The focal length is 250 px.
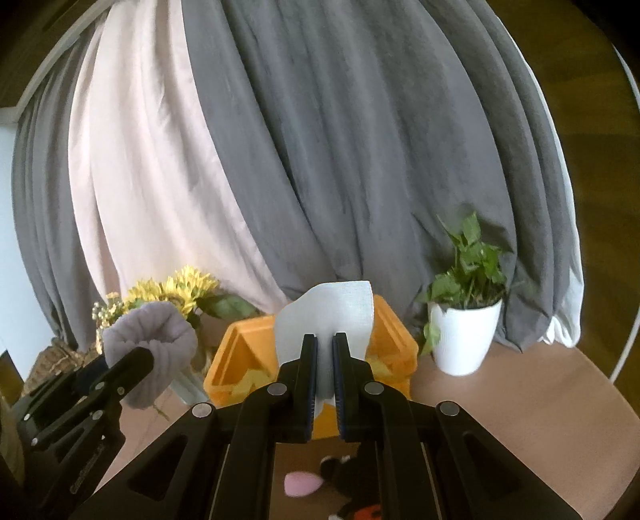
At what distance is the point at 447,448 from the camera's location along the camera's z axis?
0.053 meters

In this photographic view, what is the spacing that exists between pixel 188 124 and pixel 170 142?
75mm

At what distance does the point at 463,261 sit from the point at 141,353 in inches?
14.99

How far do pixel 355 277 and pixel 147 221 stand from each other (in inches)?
18.44

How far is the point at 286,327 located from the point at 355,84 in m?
0.389

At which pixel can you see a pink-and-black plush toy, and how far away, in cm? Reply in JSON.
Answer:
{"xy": [328, 476], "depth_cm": 24.4}

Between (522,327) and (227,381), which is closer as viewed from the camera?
(227,381)

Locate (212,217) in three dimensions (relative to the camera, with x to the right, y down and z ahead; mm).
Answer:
(-221, -115, 443)

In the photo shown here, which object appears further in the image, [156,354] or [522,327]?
[522,327]

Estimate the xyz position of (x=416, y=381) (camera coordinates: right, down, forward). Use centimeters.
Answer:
(17.0, 19.4, 40.2)

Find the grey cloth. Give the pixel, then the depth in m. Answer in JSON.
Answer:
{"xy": [169, 358], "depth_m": 0.142}

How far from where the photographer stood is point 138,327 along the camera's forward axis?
0.428 ft

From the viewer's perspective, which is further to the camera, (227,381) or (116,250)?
(116,250)

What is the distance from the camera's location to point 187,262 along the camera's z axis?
483 mm

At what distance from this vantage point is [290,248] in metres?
0.460

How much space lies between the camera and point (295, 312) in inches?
5.54

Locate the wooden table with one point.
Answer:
(520, 400)

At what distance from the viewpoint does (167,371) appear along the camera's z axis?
0.453 ft

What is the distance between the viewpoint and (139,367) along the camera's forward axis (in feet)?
0.341

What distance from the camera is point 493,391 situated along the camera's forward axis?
1.042 ft

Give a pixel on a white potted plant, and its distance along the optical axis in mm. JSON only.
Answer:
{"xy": [466, 332], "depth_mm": 334}

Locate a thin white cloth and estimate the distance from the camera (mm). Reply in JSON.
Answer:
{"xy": [332, 310], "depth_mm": 138}

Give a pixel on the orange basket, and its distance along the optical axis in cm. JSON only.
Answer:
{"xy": [394, 340], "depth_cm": 33.4}
